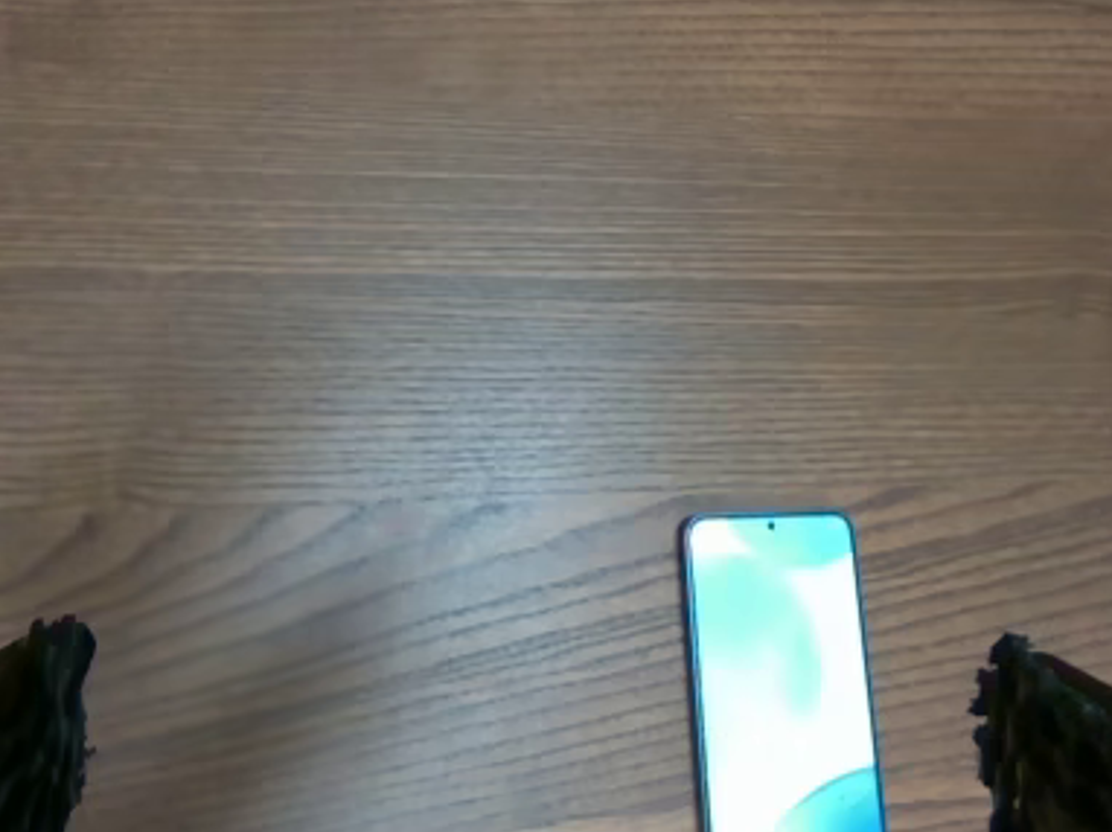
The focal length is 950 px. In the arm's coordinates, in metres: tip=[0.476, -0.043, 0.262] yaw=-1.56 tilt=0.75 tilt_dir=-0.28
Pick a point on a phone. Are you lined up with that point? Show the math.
Phone: pixel (784, 714)
Going straight down, the gripper lands at: (347, 629)
Error right in the image ≈ 0.170 m
Error up in the image ≈ -0.033 m
Image right, in the arm's axes = (cos(yaw), sin(yaw)) = (cos(-1.56), sin(-1.56)) = (0.011, -1.000)
Image up, in the arm's axes = (-sin(yaw), cos(yaw)) = (1.000, 0.011)
Move = error right × image right + error up × image up = 0.170 × (0.011, -1.000) + (-0.033) × (1.000, 0.011) = (-0.031, -0.170) m
New position = tip + move = (0.476, -0.043) + (-0.031, -0.170) = (0.445, -0.213) m
Distance to move = √((-0.031)² + (-0.170)²) = 0.173 m
Lined up (within 0.02 m)? 0.173 ≥ 0.02, so no
